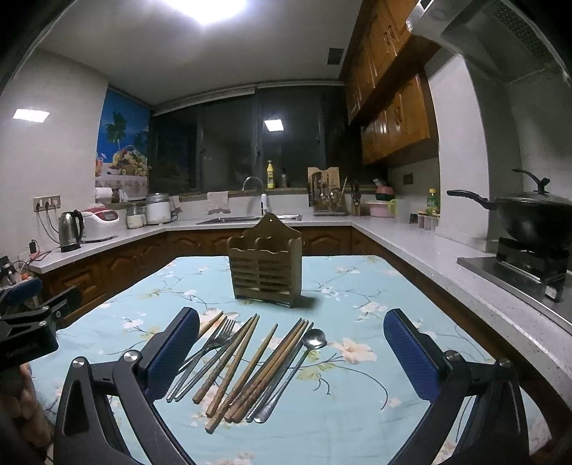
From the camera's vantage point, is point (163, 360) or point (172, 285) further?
point (172, 285)

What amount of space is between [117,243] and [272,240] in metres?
1.138

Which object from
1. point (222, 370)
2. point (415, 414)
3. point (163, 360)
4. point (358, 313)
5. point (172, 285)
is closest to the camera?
point (163, 360)

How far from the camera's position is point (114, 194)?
1.484m

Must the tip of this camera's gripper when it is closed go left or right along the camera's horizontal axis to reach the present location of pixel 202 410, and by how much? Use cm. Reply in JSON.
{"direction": "left", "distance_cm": 9.9}

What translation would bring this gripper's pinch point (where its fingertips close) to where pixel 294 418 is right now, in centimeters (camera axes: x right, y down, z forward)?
(0.3, 14.5, 5.0)

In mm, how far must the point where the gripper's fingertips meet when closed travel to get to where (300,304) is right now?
328

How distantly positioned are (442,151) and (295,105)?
5.662 feet

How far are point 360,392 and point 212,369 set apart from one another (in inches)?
7.58

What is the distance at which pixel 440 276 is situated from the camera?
0.412 m

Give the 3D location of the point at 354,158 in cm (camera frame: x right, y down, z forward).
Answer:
(63.3, -86.3, 200.4)

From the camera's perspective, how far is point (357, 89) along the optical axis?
1.404 meters

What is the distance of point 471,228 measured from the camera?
618 millimetres

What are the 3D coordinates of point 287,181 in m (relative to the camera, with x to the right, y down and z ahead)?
(-0.028, -0.614, 2.064)

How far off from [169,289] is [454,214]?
106.2 cm

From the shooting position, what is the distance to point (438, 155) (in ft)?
3.525

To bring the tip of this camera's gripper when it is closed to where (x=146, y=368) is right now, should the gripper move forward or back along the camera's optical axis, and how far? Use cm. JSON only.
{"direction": "back", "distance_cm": 7.3}

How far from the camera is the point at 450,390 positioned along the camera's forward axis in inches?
1.77

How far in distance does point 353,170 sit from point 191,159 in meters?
1.727

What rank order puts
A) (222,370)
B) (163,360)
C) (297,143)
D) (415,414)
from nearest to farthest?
(163,360) < (415,414) < (222,370) < (297,143)

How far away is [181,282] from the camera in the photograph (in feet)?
1.859

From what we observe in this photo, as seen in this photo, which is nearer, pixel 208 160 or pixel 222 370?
pixel 222 370

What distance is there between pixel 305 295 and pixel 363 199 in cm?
160.2

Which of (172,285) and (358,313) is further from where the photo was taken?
(172,285)

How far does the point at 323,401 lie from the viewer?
200 millimetres

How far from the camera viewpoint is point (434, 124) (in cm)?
75.3

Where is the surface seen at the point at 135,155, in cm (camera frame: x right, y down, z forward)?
(-170.5, -98.4, 182.9)
